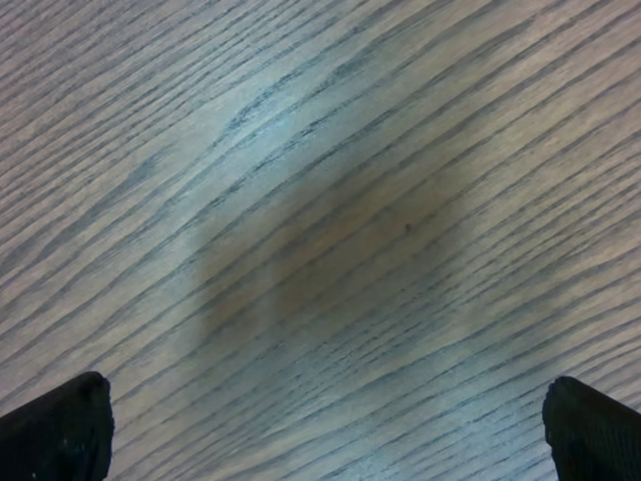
Estimate depth: the surface at (322, 321). Measure in millimeters. Number only.
174
Does the camera see the surface at (419, 277) from a shorter distance than the surface at (80, 434)?
no
Give me the direct distance from the surface at (15, 148) to the surface at (80, 434). Measure in millimeters. Number only.
128
From the camera, how far is the surface at (15, 148) in millimeters? Number only.
166
Checking: how far is the surface at (327, 185) from my camera right now in millimeters? Number only.
165
How far is the surface at (494, 32) from me, looking through this camera in millimeters? Number only.
154
how far the surface at (585, 326) from the surface at (494, 32)
Measure in millimeters. Number only.
121
